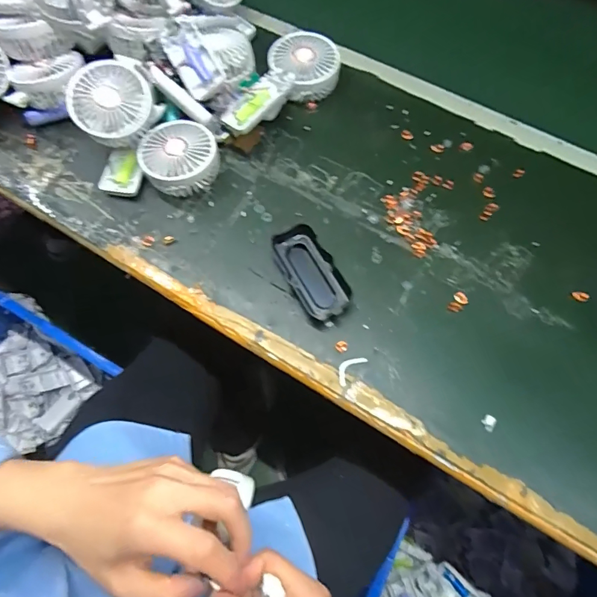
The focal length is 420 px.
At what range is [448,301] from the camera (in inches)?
17.90

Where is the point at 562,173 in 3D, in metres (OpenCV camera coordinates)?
(0.315, -0.149, 0.505)

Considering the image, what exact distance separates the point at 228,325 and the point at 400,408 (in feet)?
0.64

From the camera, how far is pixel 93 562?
259mm

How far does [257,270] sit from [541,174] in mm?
356

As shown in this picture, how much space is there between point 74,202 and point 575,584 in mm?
1095

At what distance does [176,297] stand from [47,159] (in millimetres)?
259

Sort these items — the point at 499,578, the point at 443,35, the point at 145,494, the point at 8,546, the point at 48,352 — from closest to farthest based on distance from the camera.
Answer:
the point at 145,494 → the point at 8,546 → the point at 443,35 → the point at 499,578 → the point at 48,352

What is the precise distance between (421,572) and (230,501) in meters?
0.66

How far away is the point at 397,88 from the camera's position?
55.4 centimetres

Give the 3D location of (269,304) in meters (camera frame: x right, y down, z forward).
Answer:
(-0.031, 0.006, 0.462)

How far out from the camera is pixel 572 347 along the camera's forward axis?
433 millimetres

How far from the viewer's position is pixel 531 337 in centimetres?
43.8

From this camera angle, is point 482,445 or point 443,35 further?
point 443,35

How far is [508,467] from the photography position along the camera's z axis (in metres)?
0.40

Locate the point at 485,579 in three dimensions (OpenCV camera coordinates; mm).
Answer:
(358, 536, 810)

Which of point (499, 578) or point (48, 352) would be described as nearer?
point (499, 578)

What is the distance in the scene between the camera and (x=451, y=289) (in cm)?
45.8

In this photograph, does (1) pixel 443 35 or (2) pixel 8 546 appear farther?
(1) pixel 443 35

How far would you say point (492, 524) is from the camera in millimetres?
858

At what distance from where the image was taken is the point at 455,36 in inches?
27.06

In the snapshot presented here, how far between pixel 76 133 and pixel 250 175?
0.777ft

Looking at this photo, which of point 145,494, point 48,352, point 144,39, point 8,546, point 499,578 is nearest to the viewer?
point 145,494
